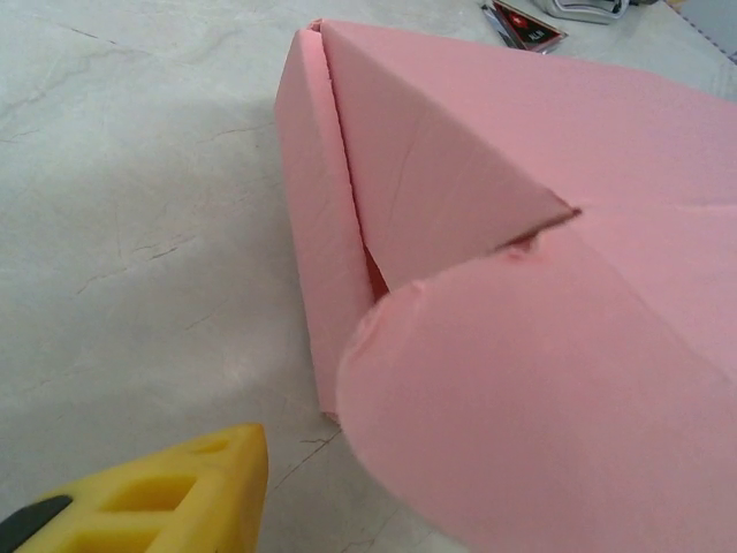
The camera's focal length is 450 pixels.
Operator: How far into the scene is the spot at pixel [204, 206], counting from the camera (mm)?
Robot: about 163 millimetres
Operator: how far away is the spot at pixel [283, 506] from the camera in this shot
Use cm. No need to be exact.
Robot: about 12 centimetres
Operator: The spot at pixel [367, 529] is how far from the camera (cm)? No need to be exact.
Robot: about 12 centimetres
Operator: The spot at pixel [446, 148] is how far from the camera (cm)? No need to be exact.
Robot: about 8 centimetres
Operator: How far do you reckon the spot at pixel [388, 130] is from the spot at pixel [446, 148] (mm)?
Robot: about 24 millimetres
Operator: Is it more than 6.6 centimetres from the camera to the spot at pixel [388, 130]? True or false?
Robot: true
